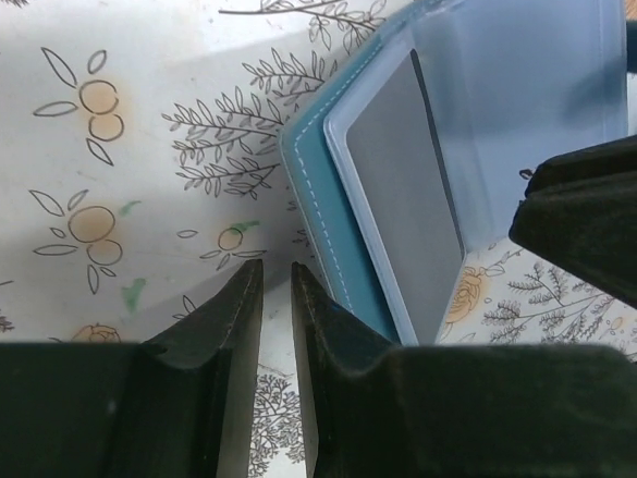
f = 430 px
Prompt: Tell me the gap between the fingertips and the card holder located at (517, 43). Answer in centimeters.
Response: 11.2 centimeters away.

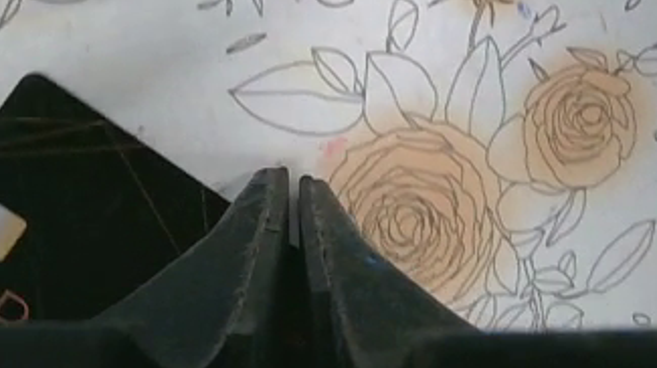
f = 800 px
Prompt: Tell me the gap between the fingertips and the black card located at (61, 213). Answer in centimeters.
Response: 4.2 centimeters away.

